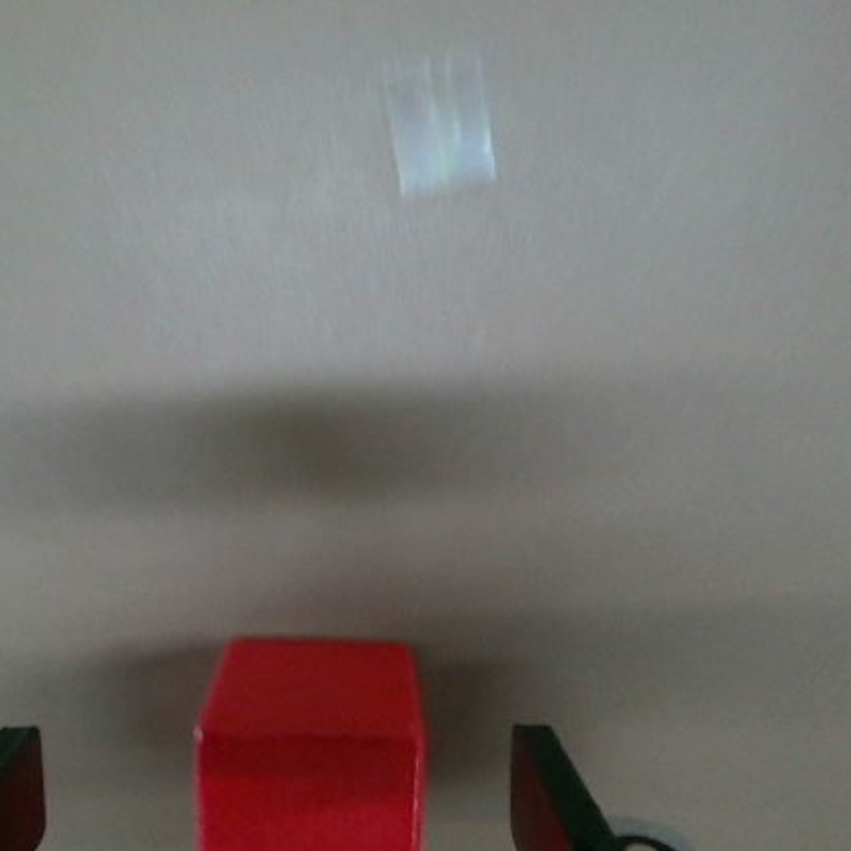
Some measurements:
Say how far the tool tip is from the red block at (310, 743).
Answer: 0.009 m
